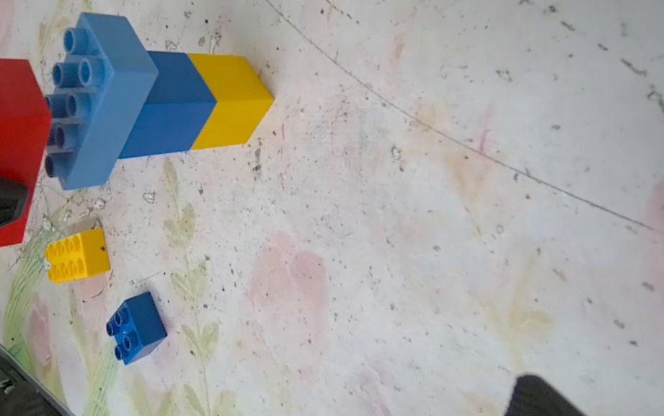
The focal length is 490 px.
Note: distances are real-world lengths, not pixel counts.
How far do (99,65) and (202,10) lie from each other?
12.0cm

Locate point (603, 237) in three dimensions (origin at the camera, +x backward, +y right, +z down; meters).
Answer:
(-0.170, 0.085, 0.007)

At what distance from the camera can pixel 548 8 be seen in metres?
0.165

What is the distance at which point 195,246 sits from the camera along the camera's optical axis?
0.977 ft

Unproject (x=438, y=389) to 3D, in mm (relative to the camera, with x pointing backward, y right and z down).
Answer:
(-216, 41, 66)

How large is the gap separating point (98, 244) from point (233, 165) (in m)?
0.165

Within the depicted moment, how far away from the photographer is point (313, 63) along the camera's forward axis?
0.223 metres

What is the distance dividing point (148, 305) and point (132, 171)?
8.7cm

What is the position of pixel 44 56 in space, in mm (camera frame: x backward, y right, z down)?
(-389, -257, -125)

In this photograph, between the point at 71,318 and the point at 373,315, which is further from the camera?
the point at 71,318

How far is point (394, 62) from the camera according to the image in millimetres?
200

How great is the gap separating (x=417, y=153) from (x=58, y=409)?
0.442 meters

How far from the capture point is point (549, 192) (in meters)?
0.177

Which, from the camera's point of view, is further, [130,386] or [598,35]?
[130,386]

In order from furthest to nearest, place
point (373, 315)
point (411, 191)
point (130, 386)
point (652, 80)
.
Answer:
1. point (130, 386)
2. point (373, 315)
3. point (411, 191)
4. point (652, 80)

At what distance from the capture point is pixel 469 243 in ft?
0.644

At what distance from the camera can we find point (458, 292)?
0.666 feet

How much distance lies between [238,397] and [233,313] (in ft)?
0.152

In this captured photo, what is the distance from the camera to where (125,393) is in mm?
379

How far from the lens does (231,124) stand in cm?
23.0

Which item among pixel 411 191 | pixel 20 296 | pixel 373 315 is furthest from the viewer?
pixel 20 296

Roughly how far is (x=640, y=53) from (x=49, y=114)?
0.188 meters

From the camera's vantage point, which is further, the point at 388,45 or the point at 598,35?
the point at 388,45
